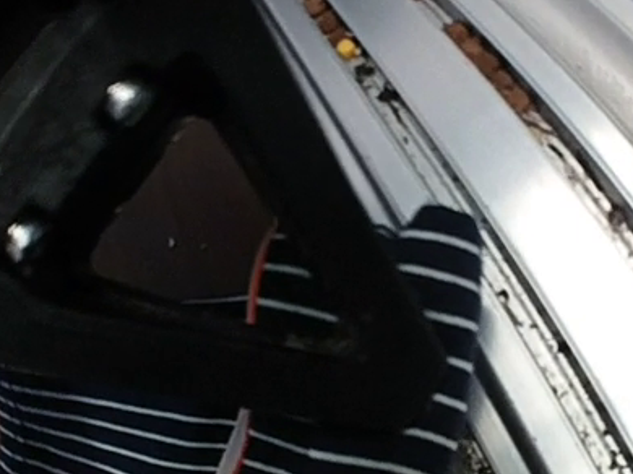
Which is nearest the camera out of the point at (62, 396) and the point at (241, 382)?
The point at (241, 382)
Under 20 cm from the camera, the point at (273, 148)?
Yes
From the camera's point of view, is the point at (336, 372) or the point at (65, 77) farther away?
The point at (336, 372)
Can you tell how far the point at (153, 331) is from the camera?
~6.9 cm
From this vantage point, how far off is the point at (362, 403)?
~8.3 cm
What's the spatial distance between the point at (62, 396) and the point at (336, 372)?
~12.3 cm
